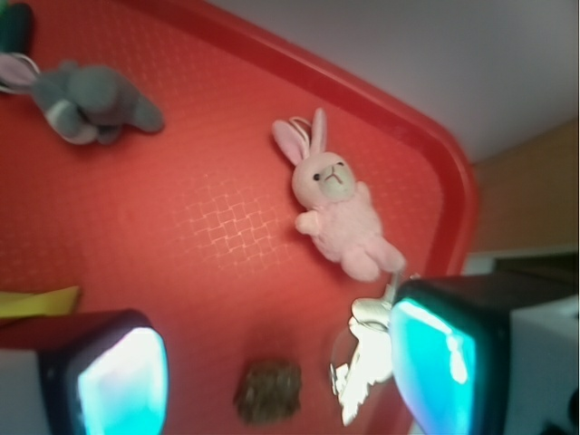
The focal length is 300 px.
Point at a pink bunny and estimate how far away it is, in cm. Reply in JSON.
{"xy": [341, 221], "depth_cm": 16.3}
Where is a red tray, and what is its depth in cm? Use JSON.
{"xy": [169, 224], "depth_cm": 17.7}
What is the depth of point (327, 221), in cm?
16.3
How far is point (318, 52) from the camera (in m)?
0.20
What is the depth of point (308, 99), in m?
0.21
